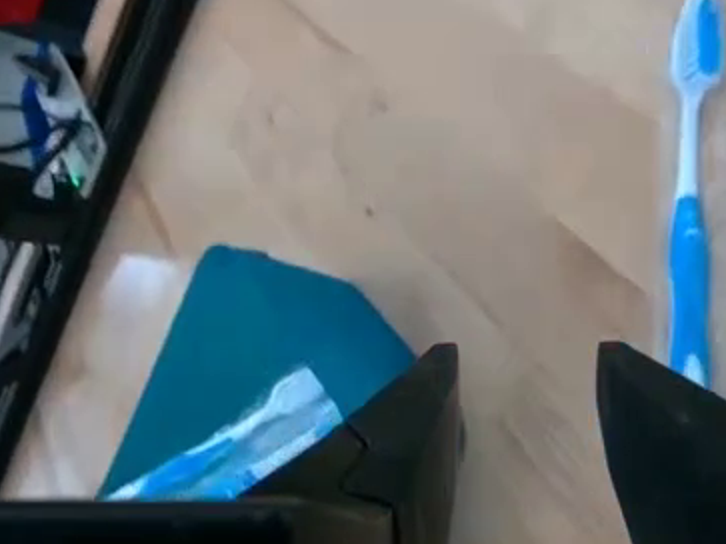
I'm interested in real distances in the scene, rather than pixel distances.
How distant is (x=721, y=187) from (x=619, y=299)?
0.159 ft

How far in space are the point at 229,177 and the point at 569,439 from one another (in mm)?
273

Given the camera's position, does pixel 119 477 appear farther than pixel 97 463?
No

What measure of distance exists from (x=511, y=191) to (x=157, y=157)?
1.053 feet

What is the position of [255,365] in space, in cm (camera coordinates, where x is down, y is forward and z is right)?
(3.6, 26.5, -4.1)

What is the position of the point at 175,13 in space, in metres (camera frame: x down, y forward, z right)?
(-0.181, 0.473, -0.129)

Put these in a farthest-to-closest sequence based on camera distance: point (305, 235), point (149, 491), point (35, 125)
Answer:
point (35, 125) > point (305, 235) > point (149, 491)

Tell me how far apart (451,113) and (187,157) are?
0.238 m

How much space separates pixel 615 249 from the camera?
0.692ft

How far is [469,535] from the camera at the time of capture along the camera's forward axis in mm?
247

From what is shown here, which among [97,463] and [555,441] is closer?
[555,441]

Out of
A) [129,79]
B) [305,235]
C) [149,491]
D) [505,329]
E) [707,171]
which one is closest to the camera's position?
[707,171]

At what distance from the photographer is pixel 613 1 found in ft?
0.719

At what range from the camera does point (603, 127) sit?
21.8 cm

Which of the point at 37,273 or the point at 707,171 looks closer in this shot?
the point at 707,171

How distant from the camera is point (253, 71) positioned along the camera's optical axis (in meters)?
0.403

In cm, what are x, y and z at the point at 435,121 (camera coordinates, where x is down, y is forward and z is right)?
(-6.6, 28.2, 3.2)

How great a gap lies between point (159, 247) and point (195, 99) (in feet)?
0.342

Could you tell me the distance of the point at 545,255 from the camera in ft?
0.762

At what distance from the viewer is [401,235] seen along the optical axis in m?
0.292

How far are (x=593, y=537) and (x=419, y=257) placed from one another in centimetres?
13.1

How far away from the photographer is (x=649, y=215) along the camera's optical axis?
202mm

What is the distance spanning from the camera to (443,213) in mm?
274
